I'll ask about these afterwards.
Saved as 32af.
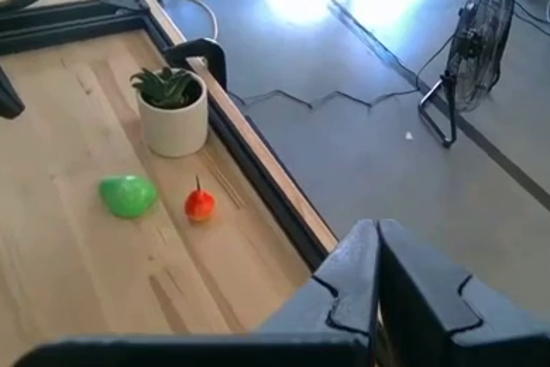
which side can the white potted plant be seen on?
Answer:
left
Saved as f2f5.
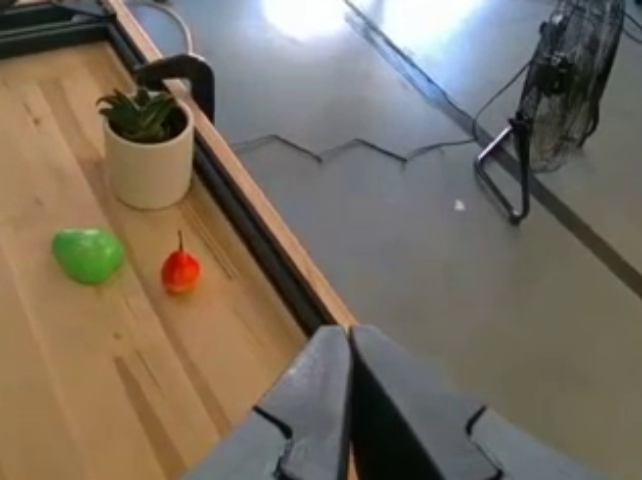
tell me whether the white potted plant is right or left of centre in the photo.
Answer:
left
